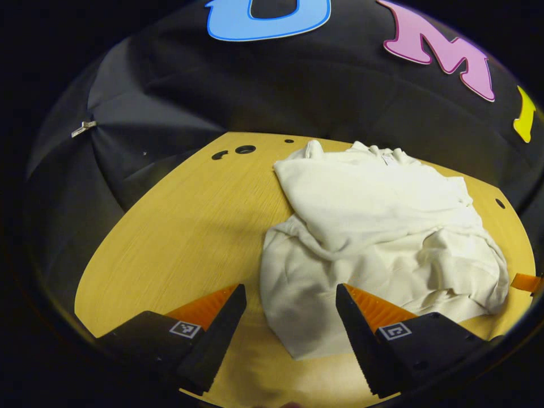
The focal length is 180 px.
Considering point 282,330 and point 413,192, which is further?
point 413,192

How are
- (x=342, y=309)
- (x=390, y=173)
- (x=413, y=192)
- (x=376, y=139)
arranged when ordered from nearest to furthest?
(x=342, y=309), (x=413, y=192), (x=390, y=173), (x=376, y=139)

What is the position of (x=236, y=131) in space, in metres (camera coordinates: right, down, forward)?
(-0.123, -0.272, 0.550)

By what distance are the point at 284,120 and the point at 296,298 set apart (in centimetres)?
48.7

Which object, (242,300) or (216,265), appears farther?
(216,265)

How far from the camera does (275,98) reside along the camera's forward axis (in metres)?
0.406

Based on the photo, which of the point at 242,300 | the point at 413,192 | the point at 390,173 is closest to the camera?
the point at 242,300

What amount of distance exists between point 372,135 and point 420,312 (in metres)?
0.476

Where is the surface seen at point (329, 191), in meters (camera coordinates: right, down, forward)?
(0.089, -0.023, 0.272)

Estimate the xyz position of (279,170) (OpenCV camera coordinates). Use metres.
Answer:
(0.012, -0.071, 0.335)

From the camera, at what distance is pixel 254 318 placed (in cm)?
15.1

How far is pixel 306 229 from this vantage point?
21.9 cm

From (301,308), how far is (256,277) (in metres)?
0.065

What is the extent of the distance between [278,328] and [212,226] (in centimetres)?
17.9

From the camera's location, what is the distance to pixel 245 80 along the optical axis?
36.9 centimetres

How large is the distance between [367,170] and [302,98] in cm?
26.5

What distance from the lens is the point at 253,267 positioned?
20.1 cm

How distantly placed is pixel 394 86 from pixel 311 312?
0.502 metres

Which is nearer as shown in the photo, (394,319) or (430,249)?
(394,319)

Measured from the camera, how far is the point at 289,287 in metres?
0.164

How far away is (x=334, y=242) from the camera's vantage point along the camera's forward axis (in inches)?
7.59

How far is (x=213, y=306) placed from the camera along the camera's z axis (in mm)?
100

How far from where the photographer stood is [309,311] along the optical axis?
0.474ft
